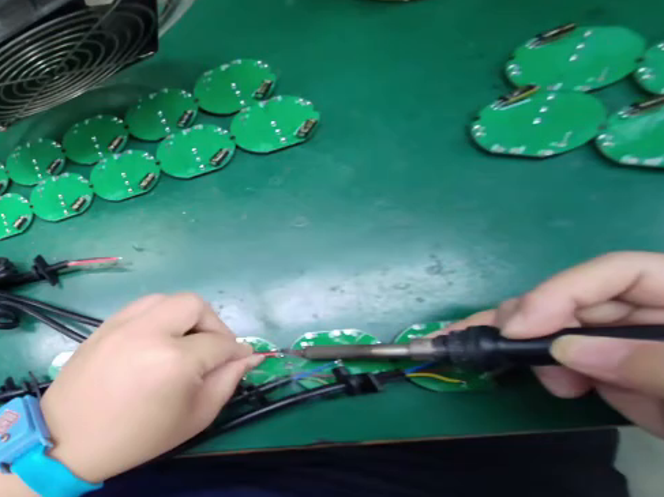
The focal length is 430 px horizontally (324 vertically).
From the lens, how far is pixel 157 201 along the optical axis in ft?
0.905

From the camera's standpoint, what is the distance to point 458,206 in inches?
11.59

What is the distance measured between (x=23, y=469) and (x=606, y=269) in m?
0.223

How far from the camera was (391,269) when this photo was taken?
0.912 ft

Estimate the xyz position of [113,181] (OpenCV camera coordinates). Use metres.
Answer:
(-0.120, -0.064, 0.274)

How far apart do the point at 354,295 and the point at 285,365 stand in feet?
0.194

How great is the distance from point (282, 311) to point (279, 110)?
0.155 m

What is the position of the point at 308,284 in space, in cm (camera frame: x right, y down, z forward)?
(-0.7, 2.4, 26.9)

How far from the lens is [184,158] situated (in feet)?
0.935

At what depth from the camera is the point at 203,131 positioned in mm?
292

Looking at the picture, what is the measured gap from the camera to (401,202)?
292 mm

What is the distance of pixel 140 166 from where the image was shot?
279 millimetres

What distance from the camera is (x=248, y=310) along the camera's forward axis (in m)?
0.259

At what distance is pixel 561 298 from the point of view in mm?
211

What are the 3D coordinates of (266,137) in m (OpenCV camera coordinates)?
(-0.034, -0.086, 0.295)
